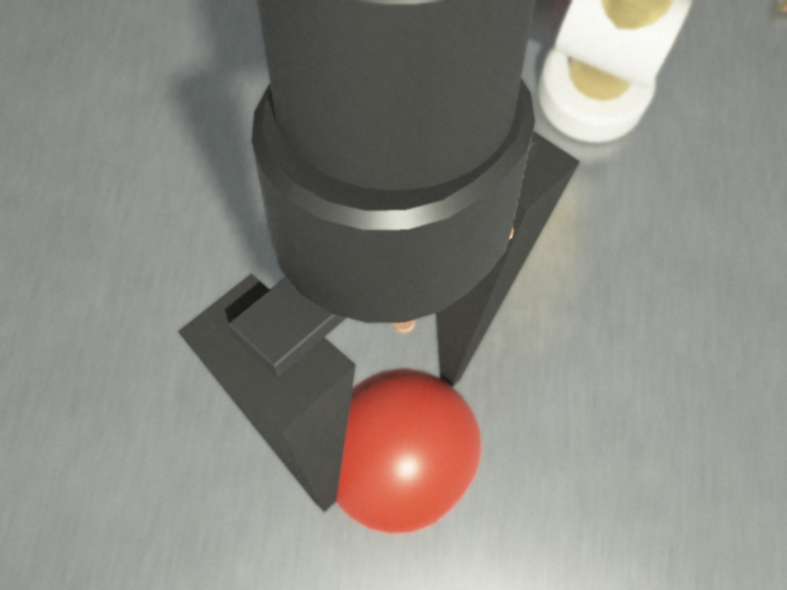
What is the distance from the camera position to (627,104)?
26.08 inches

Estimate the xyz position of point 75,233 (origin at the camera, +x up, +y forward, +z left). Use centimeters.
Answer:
(4.9, 66.0, 25.1)

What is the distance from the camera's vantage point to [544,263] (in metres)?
0.658

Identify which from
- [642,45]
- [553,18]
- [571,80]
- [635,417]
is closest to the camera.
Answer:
[642,45]

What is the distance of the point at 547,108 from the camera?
685mm

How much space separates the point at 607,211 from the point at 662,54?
13.6 cm

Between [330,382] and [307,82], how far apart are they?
71mm

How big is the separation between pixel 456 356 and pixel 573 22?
382 mm

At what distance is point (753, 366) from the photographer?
63.4cm

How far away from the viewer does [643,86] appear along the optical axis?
61.0cm

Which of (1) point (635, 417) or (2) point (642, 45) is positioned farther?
(1) point (635, 417)

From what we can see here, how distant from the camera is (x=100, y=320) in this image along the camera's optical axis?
2.094ft

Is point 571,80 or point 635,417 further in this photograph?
point 571,80

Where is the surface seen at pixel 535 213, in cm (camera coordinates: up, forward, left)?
(2.1, 21.8, -3.7)

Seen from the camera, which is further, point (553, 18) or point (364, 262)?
point (553, 18)

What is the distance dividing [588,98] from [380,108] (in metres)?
0.568

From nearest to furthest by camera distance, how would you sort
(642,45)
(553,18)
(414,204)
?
1. (414,204)
2. (642,45)
3. (553,18)

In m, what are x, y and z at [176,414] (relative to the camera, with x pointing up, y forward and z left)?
(-0.088, 0.617, 0.160)

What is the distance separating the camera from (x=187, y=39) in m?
0.716

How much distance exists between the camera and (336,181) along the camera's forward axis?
0.154 metres

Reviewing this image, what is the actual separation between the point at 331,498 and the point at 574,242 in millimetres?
432

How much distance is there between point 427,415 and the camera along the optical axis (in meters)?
0.281

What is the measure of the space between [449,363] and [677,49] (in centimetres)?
53.0
